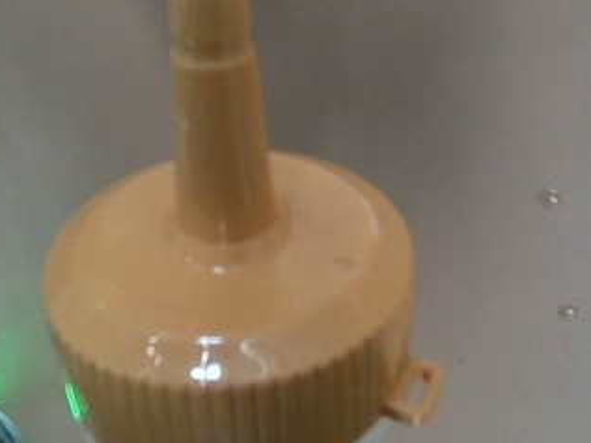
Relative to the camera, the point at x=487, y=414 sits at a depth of 406mm.
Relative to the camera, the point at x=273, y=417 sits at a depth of 86mm.
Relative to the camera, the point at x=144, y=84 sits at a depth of 324mm.
